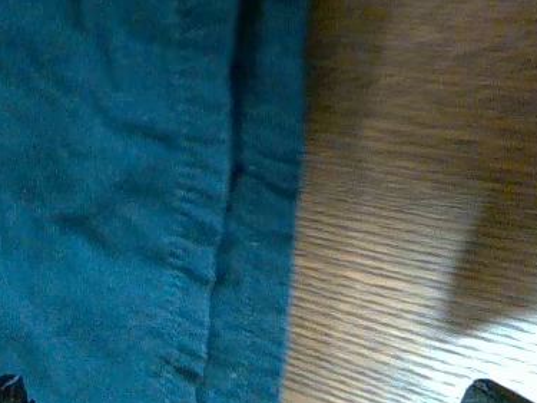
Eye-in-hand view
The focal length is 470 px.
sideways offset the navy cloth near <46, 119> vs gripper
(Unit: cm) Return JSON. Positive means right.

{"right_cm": -5.7}

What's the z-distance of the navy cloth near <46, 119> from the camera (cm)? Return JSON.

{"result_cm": 13.2}

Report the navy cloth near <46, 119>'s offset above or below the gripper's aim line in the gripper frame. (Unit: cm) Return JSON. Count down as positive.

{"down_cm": -4.5}

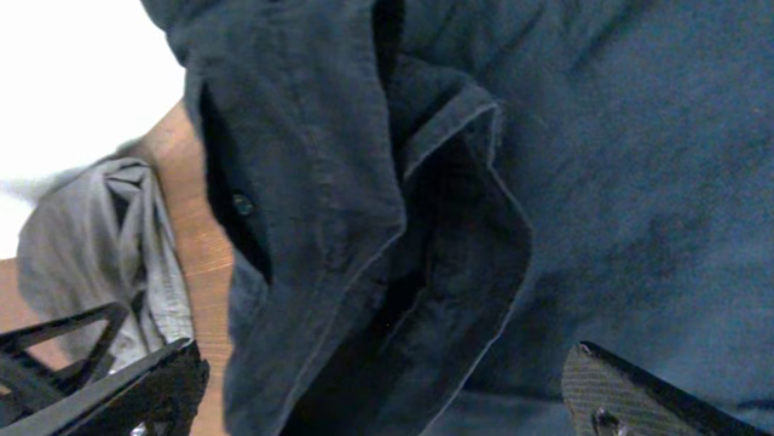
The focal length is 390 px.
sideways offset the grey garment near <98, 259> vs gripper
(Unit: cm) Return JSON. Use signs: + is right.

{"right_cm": -27.6}

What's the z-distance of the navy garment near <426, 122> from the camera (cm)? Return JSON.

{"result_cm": 13.3}

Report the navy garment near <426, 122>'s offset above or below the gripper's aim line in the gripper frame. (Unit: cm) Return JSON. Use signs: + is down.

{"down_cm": -4.5}

